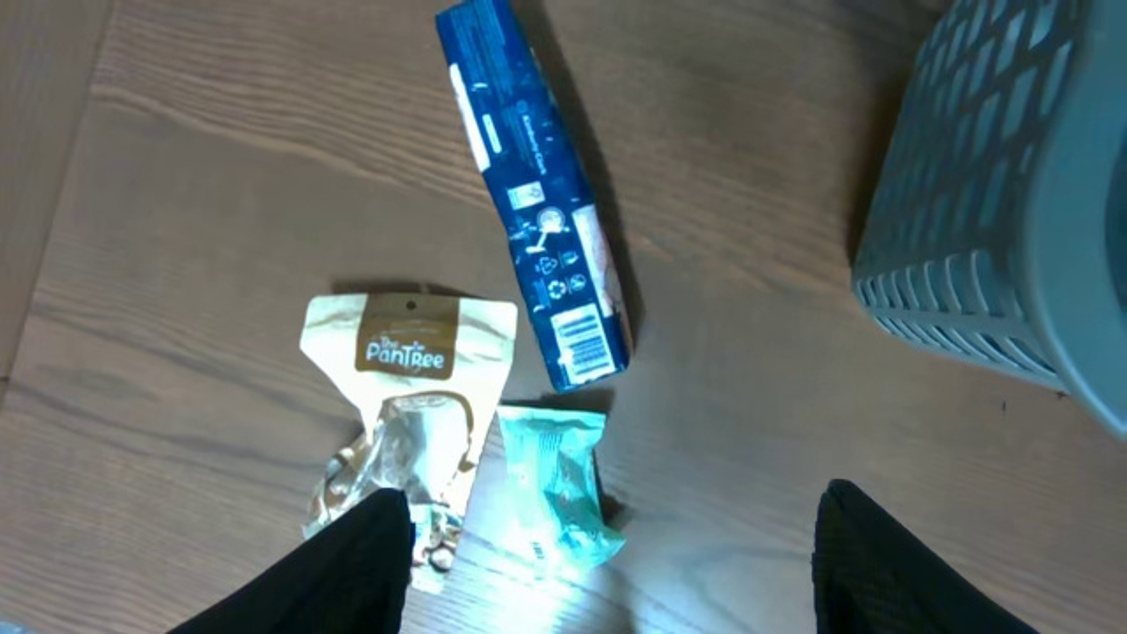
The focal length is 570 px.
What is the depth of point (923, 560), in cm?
6.5
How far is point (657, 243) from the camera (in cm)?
43.6
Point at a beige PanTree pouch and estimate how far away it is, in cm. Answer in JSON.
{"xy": [409, 377], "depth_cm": 40.7}
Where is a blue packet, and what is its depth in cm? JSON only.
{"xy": [532, 219], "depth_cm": 37.6}
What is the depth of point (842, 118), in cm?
42.4
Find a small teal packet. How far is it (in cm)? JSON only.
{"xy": [555, 485], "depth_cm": 40.2}
